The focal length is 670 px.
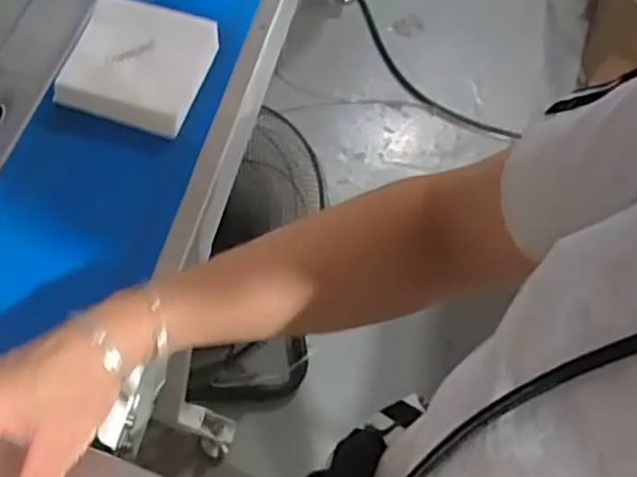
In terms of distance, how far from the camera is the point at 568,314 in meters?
0.262

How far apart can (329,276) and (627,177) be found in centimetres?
15.9

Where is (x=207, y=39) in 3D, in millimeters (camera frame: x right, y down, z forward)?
(-103, -183, 612)

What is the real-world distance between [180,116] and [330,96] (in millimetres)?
1182

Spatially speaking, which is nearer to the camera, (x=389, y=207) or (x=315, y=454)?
(x=389, y=207)

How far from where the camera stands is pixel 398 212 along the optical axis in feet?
1.376

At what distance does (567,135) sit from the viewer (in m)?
0.327

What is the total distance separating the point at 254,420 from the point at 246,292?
38.17 inches

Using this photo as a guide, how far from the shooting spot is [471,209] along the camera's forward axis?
0.434m

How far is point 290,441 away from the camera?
1.319 meters

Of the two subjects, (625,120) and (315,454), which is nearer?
(625,120)

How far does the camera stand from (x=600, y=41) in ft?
5.749

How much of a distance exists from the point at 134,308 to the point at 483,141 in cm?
143.6

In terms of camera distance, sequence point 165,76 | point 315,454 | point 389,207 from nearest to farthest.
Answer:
point 389,207
point 165,76
point 315,454

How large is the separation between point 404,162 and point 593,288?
1.354m

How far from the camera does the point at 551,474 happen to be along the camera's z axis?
244 millimetres

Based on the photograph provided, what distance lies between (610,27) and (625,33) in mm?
46

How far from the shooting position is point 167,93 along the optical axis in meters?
0.579

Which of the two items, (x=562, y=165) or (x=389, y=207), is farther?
(x=389, y=207)

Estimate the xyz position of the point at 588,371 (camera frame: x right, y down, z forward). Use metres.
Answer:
(0.083, 0.043, 0.246)

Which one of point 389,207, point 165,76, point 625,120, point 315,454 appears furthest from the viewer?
point 315,454

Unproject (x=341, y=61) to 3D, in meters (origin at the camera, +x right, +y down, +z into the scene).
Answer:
(0.048, -0.452, 1.777)

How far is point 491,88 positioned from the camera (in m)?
1.823
